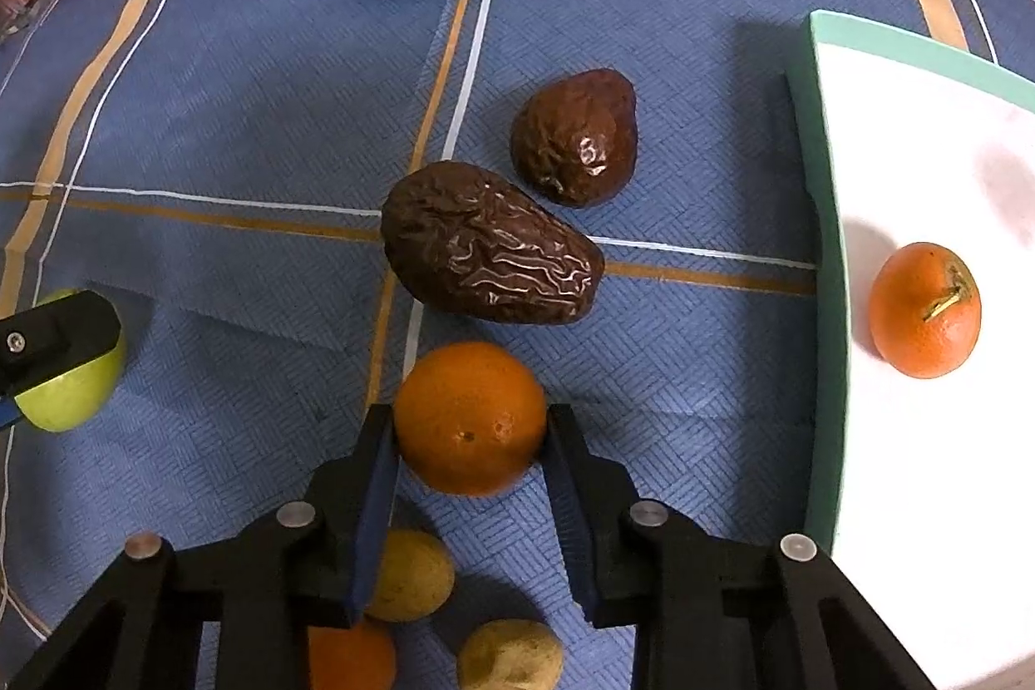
Let me know whether the wrinkled brown fruit seen at (469, 243) exceeds 17mm in width.
Answer:
yep
How much jaw opening does the orange seen at (469, 408) require, in mm? Leave out the unit.
Answer:
34
From the image, estimate how long the wrinkled brown fruit seen at (469, 243) really is. Give it in mm. Leave out the unit.
Answer:
55
Calculate the distance from the orange seen at (469, 408) to the wrinkled brown fruit seen at (469, 243). Give it in mm. Leave out the unit.
Answer:
37
